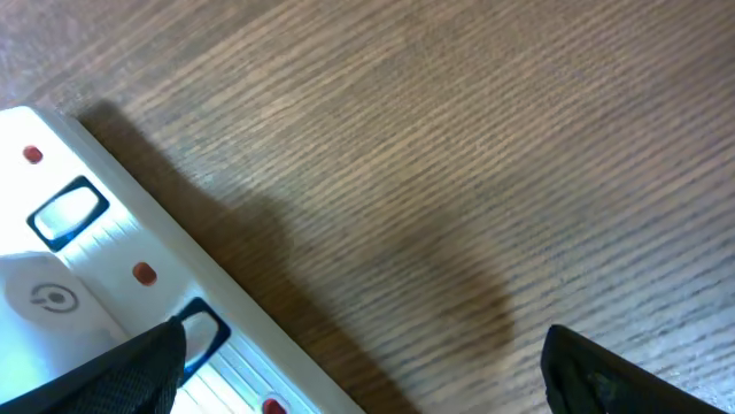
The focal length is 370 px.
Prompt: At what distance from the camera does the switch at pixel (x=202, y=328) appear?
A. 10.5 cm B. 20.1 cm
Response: A

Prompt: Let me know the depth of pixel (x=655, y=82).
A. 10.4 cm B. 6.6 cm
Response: A

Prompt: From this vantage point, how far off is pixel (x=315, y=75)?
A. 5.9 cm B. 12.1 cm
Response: B

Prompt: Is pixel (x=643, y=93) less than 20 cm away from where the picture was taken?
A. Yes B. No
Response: A

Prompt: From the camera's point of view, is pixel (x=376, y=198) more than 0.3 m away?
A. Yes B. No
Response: B

